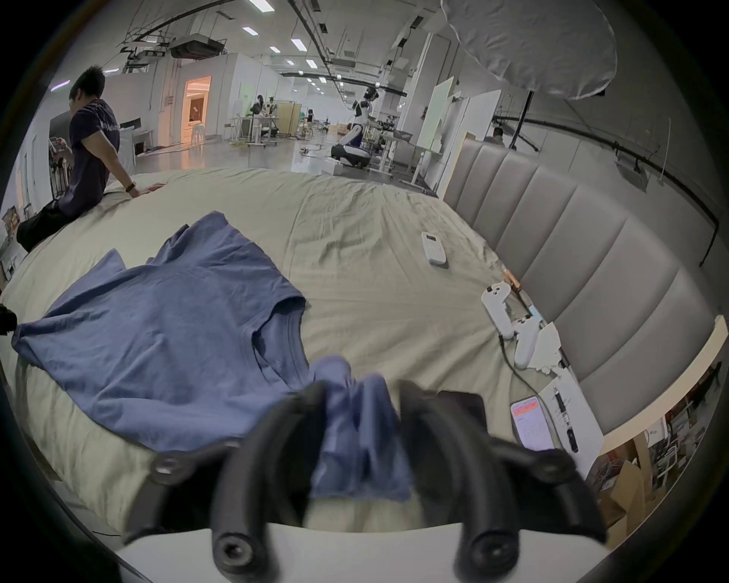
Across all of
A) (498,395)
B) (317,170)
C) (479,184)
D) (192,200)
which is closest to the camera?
(498,395)

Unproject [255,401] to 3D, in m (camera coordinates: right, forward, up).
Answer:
(-0.109, 0.180, -0.110)

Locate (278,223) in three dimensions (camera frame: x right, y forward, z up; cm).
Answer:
(-19.6, 45.1, 15.6)

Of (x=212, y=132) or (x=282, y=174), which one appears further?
(x=212, y=132)

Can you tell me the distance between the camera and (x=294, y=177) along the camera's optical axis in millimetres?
751

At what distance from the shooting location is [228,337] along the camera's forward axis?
0.228 metres

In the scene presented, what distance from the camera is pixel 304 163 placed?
317.5 cm

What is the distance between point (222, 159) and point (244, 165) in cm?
83.8

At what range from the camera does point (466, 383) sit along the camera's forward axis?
0.260 metres

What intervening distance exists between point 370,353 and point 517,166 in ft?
2.332

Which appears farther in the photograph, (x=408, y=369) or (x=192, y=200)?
(x=192, y=200)

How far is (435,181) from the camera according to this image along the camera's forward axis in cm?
325.7

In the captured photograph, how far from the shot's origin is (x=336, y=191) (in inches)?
27.39

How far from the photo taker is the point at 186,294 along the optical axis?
249 mm

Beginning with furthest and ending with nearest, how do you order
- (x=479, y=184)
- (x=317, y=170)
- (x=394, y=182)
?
(x=394, y=182) → (x=317, y=170) → (x=479, y=184)

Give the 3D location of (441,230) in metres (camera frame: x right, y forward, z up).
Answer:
(0.243, 0.641, 0.195)

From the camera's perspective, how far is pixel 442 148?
9.881 feet

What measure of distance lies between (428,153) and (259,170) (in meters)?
3.906

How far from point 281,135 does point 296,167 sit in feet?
11.701

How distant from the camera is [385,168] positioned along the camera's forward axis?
381.3cm

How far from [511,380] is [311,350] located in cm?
30.7

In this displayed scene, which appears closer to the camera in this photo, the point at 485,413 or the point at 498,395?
the point at 485,413

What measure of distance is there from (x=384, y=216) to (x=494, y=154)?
50.2 cm
